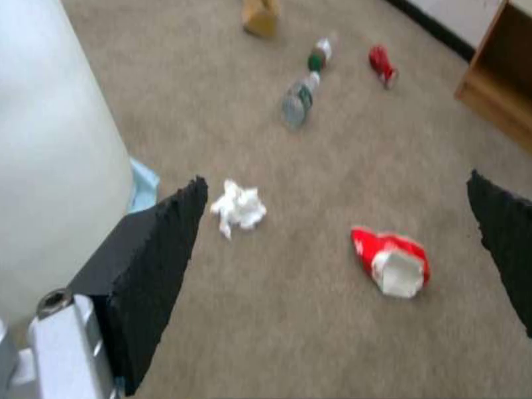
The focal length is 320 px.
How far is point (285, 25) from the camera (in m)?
1.092
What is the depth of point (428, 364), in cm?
56.7
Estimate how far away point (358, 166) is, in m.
0.806
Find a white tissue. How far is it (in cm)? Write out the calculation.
Location: (238, 207)
Edges: (219, 213), (258, 195)
Size in pixels = √((258 − 219)² + (213 − 195)²) = 43 px
True size ≈ 7.7 cm
Depth = focal length × true size ÷ size in pixels = 320 × 7.7 ÷ 43 = 57.3 cm
